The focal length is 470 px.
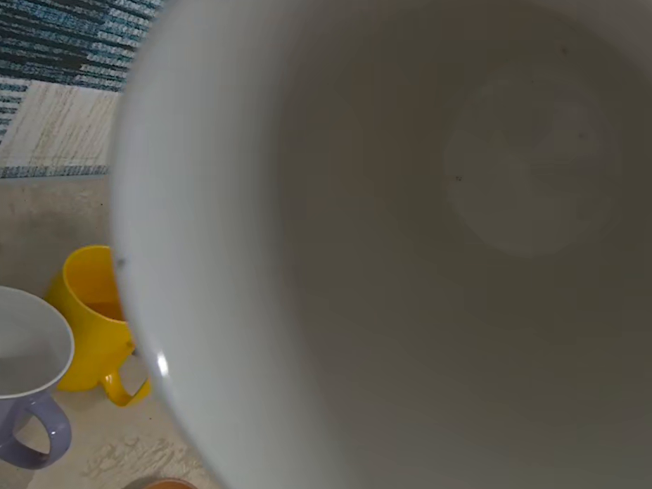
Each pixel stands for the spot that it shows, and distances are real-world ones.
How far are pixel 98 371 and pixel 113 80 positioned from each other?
1.102 feet

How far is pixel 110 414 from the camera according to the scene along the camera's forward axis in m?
0.483

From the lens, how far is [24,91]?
1.871 ft

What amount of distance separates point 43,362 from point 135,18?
1.178 feet

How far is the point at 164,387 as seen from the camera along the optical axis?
0.219 feet

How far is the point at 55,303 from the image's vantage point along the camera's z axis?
16.89 inches

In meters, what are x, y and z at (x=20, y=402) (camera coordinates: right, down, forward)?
(-0.191, 0.097, 0.365)

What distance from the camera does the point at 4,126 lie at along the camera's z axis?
58.8cm

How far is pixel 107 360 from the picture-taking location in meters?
0.451

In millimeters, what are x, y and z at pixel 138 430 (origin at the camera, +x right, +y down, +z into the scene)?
(-162, 160, 486)

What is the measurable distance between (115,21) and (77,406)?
1.214 feet

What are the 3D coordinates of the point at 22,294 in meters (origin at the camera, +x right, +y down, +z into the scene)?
(-0.214, 0.034, 0.410)

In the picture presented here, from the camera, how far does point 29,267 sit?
54.3 centimetres

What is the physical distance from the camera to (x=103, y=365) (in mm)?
456

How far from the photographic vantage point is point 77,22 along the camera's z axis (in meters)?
0.549
